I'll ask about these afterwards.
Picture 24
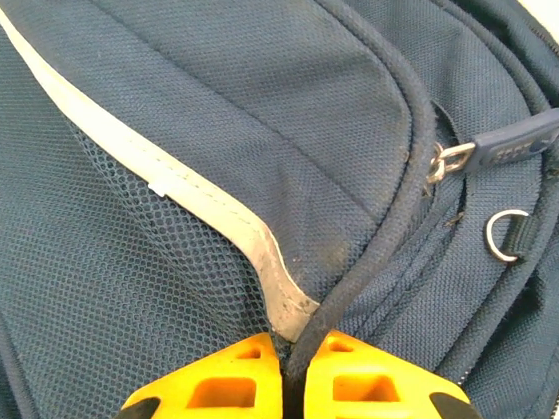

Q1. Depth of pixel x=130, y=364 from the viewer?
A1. 3.9 in

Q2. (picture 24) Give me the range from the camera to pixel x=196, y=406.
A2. 2.5 in

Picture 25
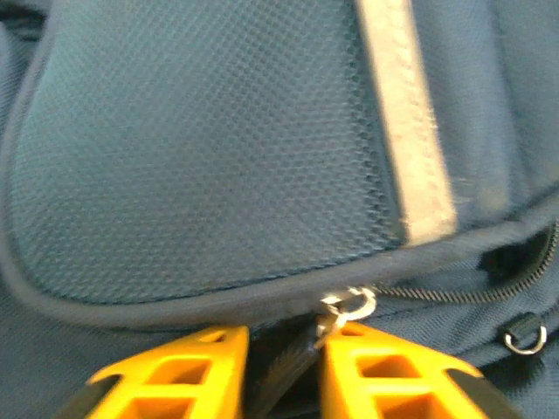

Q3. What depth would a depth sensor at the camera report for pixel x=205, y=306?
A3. 2.7 in

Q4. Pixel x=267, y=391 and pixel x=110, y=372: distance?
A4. 1.3 in

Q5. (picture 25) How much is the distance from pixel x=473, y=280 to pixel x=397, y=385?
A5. 2.0 in

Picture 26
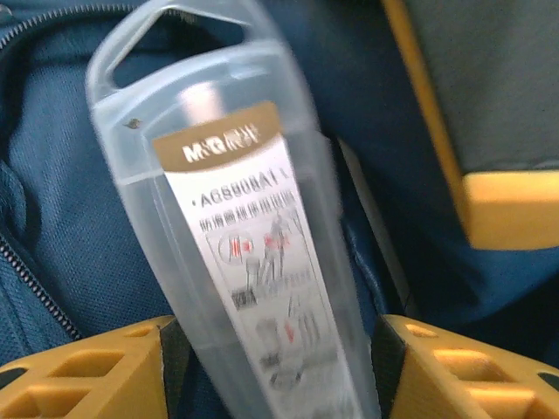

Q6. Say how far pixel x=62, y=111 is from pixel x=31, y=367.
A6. 4.0 in

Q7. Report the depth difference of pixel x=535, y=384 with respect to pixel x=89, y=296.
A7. -2.4 in

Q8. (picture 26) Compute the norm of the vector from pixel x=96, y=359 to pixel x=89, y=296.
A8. 2.2 in

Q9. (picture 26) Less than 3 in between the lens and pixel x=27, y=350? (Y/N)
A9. N

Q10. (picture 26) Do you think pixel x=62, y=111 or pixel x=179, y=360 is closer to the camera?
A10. Pixel x=179, y=360

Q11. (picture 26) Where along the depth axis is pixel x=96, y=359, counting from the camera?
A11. 2.8 in

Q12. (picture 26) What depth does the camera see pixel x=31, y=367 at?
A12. 2.5 in

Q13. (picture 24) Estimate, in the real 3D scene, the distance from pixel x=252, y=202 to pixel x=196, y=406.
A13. 1.9 in

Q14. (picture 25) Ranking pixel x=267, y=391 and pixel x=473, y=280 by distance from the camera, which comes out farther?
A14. Pixel x=473, y=280

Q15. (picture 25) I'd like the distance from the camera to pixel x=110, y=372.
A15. 2.5 in

